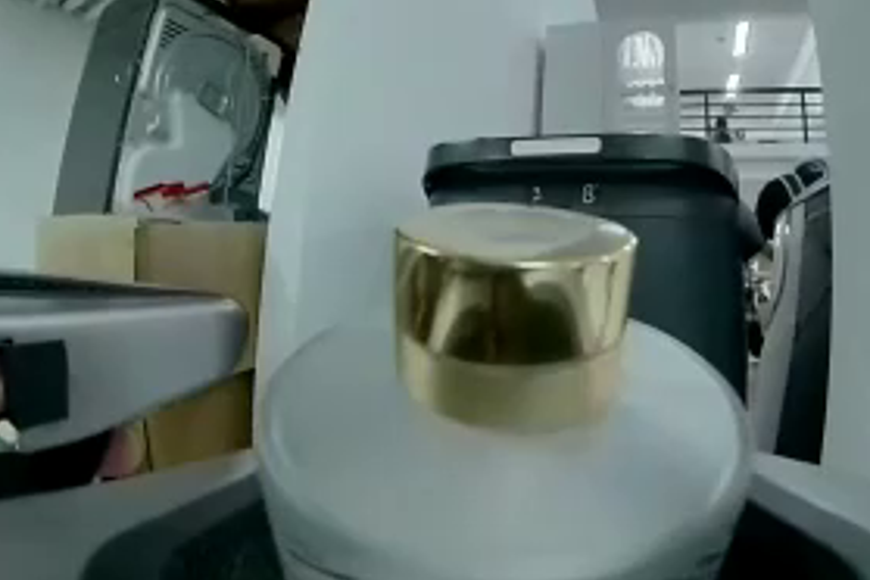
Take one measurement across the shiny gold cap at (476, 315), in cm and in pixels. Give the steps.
Actual size ≈ 3.6 cm
Edges: (396, 311), (624, 323)
Apparent size = √((624 - 396)² + (323 - 311)²) = 228 px
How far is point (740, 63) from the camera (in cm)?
500.9
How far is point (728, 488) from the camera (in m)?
0.07
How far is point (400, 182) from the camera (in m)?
1.01
